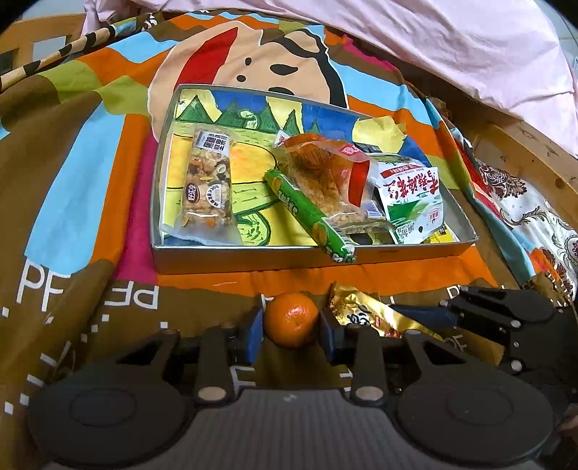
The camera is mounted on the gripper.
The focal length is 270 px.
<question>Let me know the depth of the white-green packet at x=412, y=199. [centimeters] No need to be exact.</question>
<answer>25 centimeters</answer>
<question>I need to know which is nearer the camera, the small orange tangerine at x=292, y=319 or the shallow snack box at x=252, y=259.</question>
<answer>the small orange tangerine</answer>
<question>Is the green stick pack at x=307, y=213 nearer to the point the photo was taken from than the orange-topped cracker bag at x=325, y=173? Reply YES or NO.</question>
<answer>YES</answer>
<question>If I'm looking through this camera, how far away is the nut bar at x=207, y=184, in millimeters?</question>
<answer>188 millimeters</answer>
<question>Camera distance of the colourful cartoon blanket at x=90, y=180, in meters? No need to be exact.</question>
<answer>0.15 meters</answer>
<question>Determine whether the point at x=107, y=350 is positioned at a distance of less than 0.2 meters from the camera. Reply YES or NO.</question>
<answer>YES</answer>
